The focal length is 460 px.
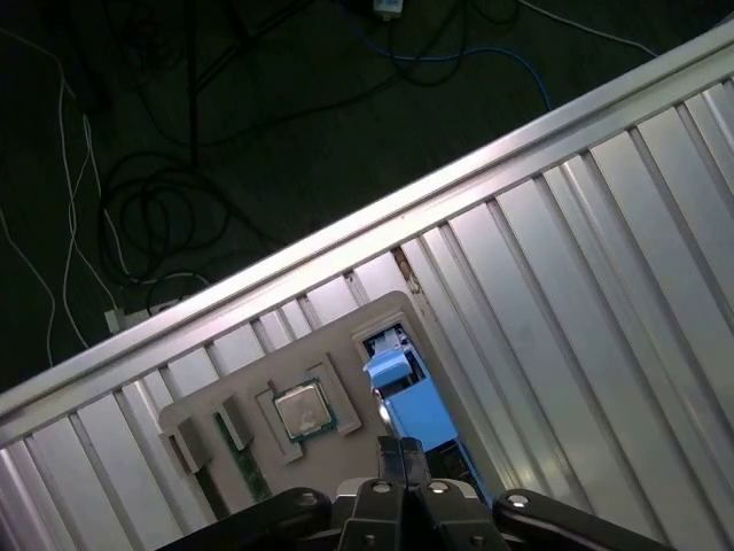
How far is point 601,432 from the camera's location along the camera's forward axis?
0.339 meters

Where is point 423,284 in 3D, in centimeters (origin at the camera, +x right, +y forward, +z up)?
(4.3, 34.3, -0.2)

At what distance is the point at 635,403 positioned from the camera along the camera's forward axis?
33.7cm

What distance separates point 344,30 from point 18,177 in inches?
37.77

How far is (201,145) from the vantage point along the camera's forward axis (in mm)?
1185

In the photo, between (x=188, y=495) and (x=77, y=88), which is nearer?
(x=188, y=495)

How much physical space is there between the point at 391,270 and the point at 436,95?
96.7cm

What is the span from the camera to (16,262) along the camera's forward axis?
121.4cm

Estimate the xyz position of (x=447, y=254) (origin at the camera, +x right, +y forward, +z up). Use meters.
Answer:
(0.061, 0.342, 0.021)

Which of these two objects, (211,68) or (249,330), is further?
(211,68)

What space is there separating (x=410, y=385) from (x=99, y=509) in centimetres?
30.0

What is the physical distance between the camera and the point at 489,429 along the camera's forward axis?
341 millimetres

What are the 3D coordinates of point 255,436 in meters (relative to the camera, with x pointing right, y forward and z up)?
(-0.083, 0.334, -0.115)

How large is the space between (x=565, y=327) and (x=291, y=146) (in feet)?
3.236

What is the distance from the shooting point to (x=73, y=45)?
3.919 ft

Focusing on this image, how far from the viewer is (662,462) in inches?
13.23

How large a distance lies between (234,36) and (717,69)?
1.147 meters

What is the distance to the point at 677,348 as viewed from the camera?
1.104 ft

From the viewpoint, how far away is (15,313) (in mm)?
1214

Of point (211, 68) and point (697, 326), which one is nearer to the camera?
point (697, 326)
